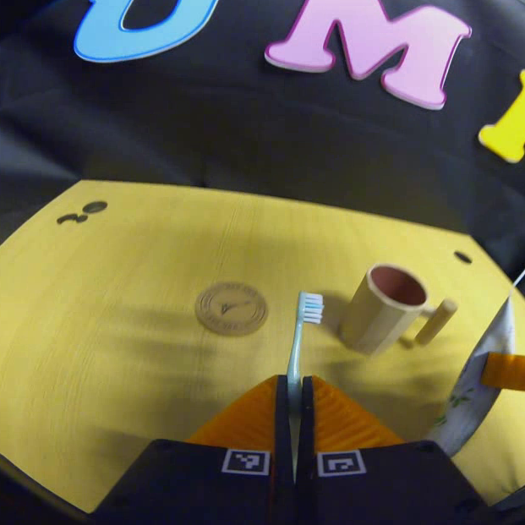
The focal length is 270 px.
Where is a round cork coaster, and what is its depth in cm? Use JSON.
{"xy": [231, 308], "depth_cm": 33.8}
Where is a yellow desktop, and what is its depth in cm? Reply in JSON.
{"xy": [95, 349], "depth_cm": 22.7}
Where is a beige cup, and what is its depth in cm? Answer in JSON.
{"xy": [383, 308], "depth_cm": 25.4}
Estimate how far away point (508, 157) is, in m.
0.483
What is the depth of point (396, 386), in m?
0.288
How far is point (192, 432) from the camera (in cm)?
19.0
